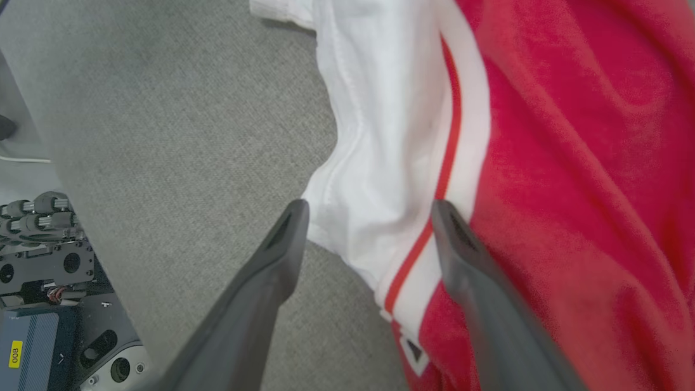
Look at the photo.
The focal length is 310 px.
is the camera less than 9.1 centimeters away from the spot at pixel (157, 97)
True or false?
false
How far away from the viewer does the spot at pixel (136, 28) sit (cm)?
17.5 centimeters.
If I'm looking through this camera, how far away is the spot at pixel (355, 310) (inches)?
Roughly 5.1 inches from the viewpoint.
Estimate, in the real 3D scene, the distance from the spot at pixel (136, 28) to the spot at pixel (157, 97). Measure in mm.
It's about 48 millimeters.
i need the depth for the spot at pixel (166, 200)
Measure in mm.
The camera is 159 millimeters from the spot at pixel (166, 200).
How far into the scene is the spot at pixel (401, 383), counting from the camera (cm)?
The camera is 12.3 centimeters from the spot at pixel (401, 383).
